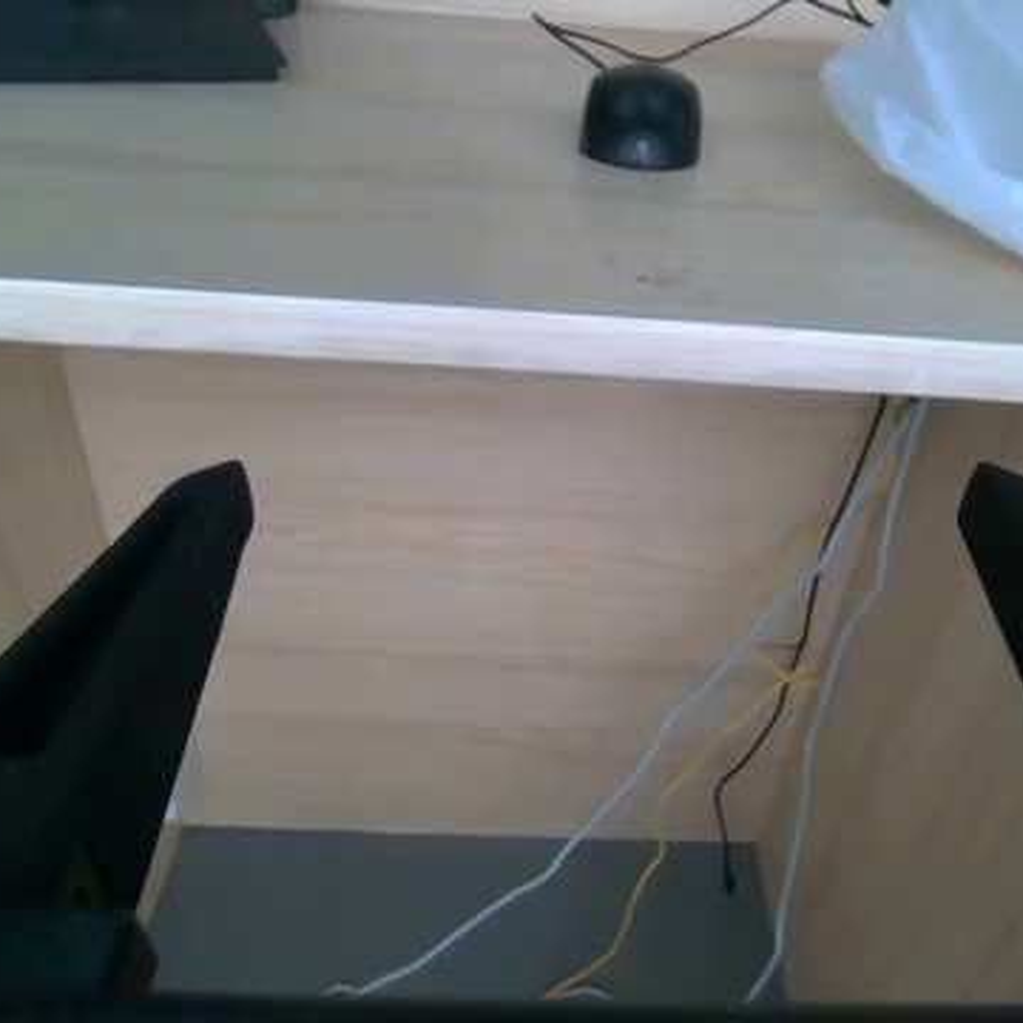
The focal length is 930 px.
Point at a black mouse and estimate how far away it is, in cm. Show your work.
Position in the image: (643, 109)
Edges: (583, 116), (700, 116)
Size in pixels = 700 - 583 = 117 px
Real size ≈ 4.9 cm
Depth = focal length * real size / size in pixels = 930 * 4.9 / 117 = 38.9 cm
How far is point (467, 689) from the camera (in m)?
1.03
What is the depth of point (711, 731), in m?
1.06
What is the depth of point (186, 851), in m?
1.14
